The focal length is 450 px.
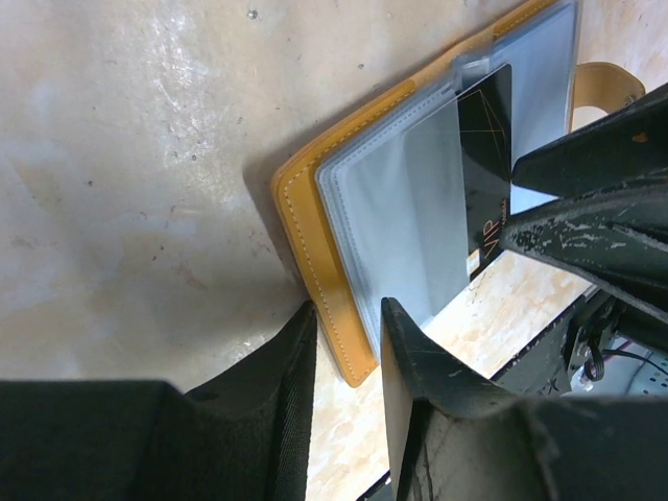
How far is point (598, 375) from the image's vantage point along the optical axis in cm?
42.1

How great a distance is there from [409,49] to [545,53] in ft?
0.213

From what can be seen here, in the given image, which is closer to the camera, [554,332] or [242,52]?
[242,52]

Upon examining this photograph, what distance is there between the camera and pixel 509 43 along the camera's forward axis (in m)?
0.150

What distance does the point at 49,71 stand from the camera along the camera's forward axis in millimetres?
83

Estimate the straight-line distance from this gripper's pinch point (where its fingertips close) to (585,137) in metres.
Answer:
0.104

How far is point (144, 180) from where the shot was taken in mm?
102

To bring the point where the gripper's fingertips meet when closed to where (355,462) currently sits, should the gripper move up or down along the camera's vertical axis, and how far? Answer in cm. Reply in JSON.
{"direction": "down", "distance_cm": 8.3}

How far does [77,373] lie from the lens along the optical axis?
0.109m

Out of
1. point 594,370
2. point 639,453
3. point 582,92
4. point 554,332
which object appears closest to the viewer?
point 639,453

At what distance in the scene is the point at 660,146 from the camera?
14.9cm

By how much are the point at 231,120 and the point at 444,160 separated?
7.4 centimetres

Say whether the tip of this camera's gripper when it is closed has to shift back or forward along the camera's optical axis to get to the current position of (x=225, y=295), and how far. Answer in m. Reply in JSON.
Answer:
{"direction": "back", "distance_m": 0.021}

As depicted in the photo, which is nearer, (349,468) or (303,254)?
(303,254)

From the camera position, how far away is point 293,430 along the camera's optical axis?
8.7cm

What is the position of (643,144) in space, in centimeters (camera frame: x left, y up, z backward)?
(-10.7, 3.7, -15.1)

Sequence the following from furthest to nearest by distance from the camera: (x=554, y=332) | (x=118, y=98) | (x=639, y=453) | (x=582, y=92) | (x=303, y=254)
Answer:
(x=554, y=332), (x=582, y=92), (x=303, y=254), (x=118, y=98), (x=639, y=453)

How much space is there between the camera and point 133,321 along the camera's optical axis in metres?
0.113

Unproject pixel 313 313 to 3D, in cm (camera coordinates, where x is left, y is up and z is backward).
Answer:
(0.6, -1.9, -13.4)

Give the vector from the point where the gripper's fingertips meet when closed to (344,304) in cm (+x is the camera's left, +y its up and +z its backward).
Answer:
(0.2, 0.1, -0.3)

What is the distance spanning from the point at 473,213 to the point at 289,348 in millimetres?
102

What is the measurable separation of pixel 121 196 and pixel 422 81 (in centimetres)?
9.4

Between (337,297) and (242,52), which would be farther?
(337,297)

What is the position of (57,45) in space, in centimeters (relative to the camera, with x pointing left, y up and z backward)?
(5.0, 3.7, -8.2)

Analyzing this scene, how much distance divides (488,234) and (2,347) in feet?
0.537

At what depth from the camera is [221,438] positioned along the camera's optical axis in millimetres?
47

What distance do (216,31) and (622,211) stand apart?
0.123 metres
